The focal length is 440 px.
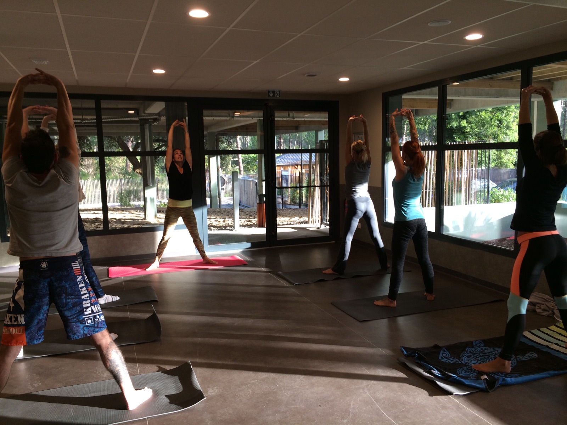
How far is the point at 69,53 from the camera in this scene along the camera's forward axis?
405 centimetres

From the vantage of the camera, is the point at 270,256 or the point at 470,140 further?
the point at 270,256

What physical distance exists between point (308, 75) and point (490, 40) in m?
2.15

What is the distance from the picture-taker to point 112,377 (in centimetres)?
280

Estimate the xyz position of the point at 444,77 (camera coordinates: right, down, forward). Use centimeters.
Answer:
(190, -160, 521)

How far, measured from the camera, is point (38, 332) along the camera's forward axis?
2.28 m

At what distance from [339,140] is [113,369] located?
561 centimetres

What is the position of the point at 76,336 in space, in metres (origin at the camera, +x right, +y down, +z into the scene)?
(-1.07, 0.64, 2.28)

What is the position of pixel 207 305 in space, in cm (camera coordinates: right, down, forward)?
(-74, 90, 427)

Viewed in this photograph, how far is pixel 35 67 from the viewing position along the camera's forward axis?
15.1 feet

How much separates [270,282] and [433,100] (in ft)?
9.82

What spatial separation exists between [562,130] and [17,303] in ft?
14.5

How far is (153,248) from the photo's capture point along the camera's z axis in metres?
6.45

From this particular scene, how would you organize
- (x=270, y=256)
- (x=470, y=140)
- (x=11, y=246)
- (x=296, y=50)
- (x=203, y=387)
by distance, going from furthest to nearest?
(x=270, y=256) → (x=470, y=140) → (x=296, y=50) → (x=203, y=387) → (x=11, y=246)

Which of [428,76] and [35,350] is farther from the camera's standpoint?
[428,76]

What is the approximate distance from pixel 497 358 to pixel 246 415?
1625 mm

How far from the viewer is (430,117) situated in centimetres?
554

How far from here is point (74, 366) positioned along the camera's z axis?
3062 mm

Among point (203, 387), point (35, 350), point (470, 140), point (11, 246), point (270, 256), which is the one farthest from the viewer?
point (270, 256)

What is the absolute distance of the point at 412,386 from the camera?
8.93ft

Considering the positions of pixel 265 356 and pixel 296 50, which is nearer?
pixel 265 356

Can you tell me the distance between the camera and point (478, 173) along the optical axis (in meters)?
4.88

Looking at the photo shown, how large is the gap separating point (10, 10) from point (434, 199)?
15.4 feet
